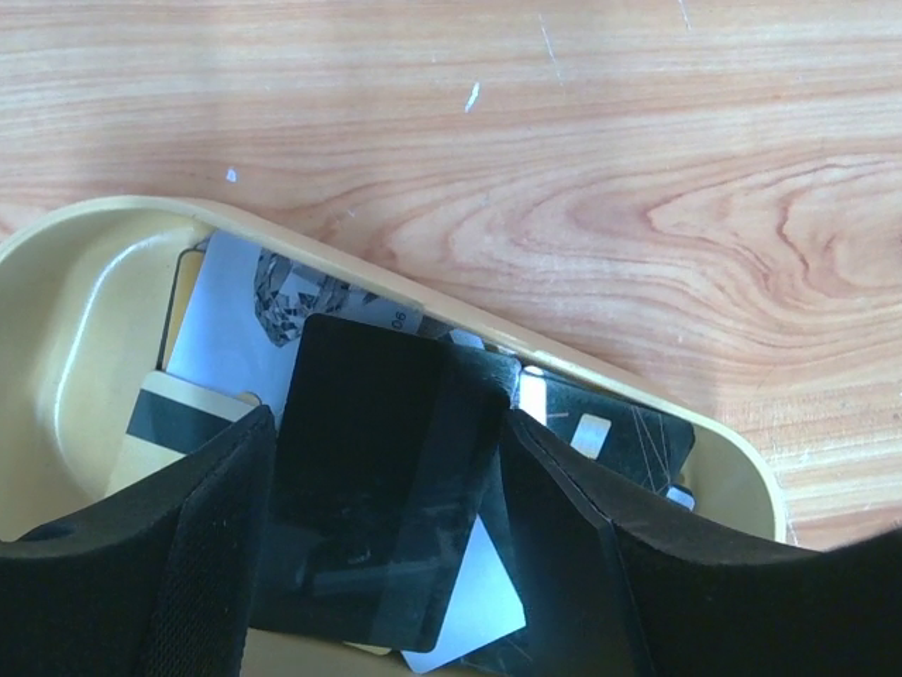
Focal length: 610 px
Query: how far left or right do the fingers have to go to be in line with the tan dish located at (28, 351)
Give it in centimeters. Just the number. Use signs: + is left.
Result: 9.3
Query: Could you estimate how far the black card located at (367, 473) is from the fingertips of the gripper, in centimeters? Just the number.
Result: 1.5
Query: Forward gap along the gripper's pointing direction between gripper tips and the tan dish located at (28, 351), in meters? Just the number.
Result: 0.014
